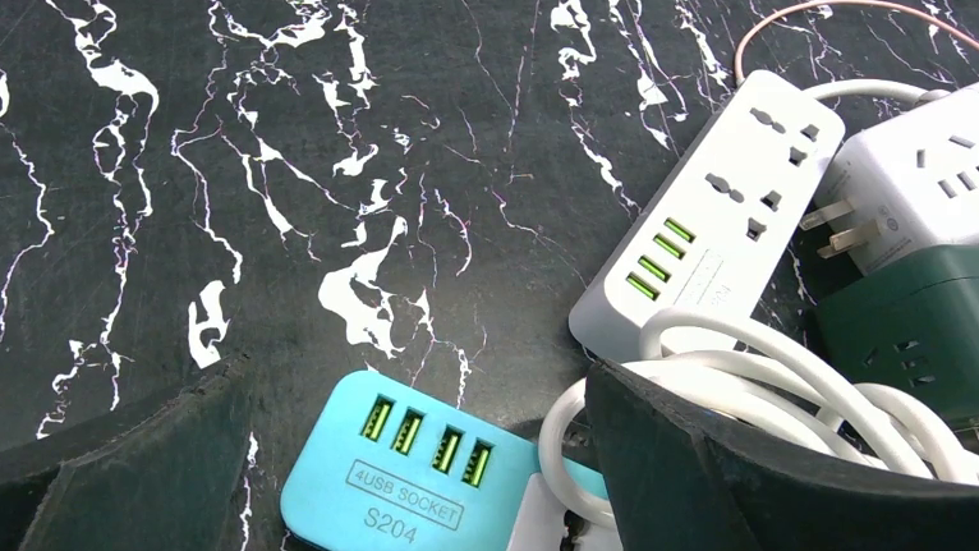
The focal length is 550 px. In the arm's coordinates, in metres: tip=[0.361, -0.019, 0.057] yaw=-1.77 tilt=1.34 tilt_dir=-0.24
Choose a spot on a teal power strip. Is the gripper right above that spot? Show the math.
Teal power strip: pixel (410, 474)
Where the gripper would land: (413, 383)
Offset right in the image ~ 0.000 m
Offset up in the image ~ -0.025 m
Image right, in the arm's axes = (cos(yaw), sin(yaw)) = (cos(-1.77), sin(-1.77)) = (-0.198, -0.980)
Image up, in the arm's axes = (-sin(yaw), cos(yaw)) = (0.980, -0.198)
Move = offset right * image right + offset up * image up = 0.000 * (-0.198, -0.980) + (-0.025) * (0.980, -0.198) = (-0.025, 0.005) m
New position = tip + move = (0.361, -0.019) + (-0.025, 0.005) = (0.336, -0.014) m
Length of the move = sqrt((-0.025)**2 + 0.005**2) = 0.025 m
Lined up (within 0.02 m)? 0.025 >= 0.02, so no
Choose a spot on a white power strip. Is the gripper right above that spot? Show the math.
White power strip: pixel (697, 255)
Where the gripper would land: (413, 383)
Offset right in the image ~ 0.104 m
Offset up in the image ~ 0.053 m
Image right, in the arm's axes = (cos(yaw), sin(yaw)) = (cos(-1.77), sin(-1.77)) = (-0.198, -0.980)
Image up, in the arm's axes = (-sin(yaw), cos(yaw)) = (0.980, -0.198)
Move = offset right * image right + offset up * image up = 0.104 * (-0.198, -0.980) + 0.053 * (0.980, -0.198) = (0.031, -0.112) m
New position = tip + move = (0.361, -0.019) + (0.031, -0.112) = (0.392, -0.131) m
Length of the move = sqrt(0.031**2 + (-0.112)**2) = 0.116 m
Lined up (within 0.02 m)? 0.116 >= 0.02, so no
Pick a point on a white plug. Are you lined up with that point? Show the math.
White plug: pixel (900, 188)
Where the gripper would land: (413, 383)
Offset right in the image ~ 0.180 m
Offset up in the image ~ 0.077 m
Image right, in the arm's axes = (cos(yaw), sin(yaw)) = (cos(-1.77), sin(-1.77)) = (-0.198, -0.980)
Image up, in the arm's axes = (-sin(yaw), cos(yaw)) = (0.980, -0.198)
Move = offset right * image right + offset up * image up = 0.180 * (-0.198, -0.980) + 0.077 * (0.980, -0.198) = (0.040, -0.192) m
New position = tip + move = (0.361, -0.019) + (0.040, -0.192) = (0.401, -0.211) m
Length of the move = sqrt(0.040**2 + (-0.192)**2) = 0.196 m
Lined up (within 0.02 m)? 0.196 >= 0.02, so no
